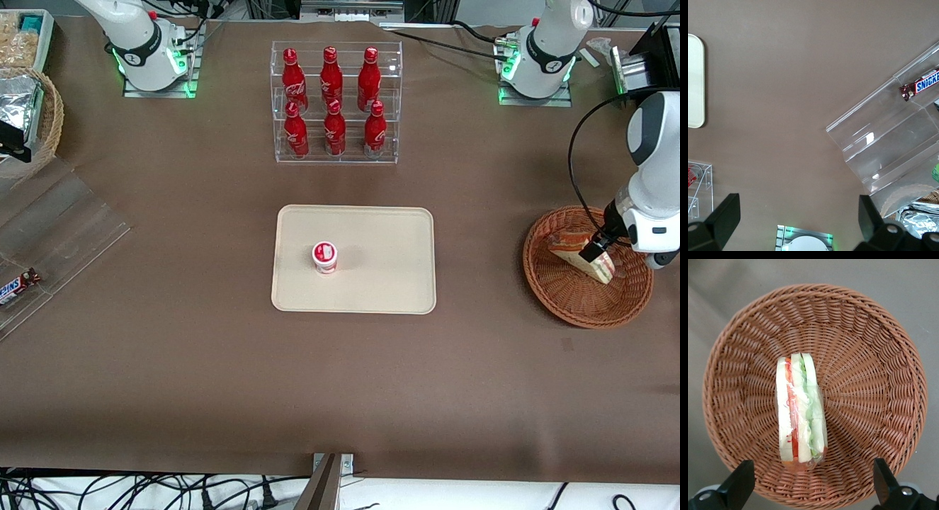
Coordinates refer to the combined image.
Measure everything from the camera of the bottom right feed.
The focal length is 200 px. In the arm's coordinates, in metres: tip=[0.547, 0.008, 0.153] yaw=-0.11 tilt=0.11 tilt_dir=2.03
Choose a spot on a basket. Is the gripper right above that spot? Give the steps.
Basket: pixel (878, 353)
Spot straight below the gripper: (817, 436)
Gap right in the picture ≈ 0.080 m
Gap up in the picture ≈ 0.090 m
Picture right, in the arm's axes = (cos(yaw), sin(yaw)) = (cos(-0.11), sin(-0.11)) = (0.994, -0.110)
Picture up, in the arm's axes = (-sin(yaw), cos(yaw)) = (0.110, 0.994)
Move = gap right × picture right + gap up × picture up = 0.080 × (0.994, -0.110) + 0.090 × (0.110, 0.994) = (0.089, 0.081) m
Goal = tip + move = (0.547, 0.008) + (0.089, 0.081) = (0.636, 0.089) m
Length of the move = √(0.089² + 0.081²) = 0.120 m
Lined up (within 0.02 m)? 0.120 ≥ 0.02, so no
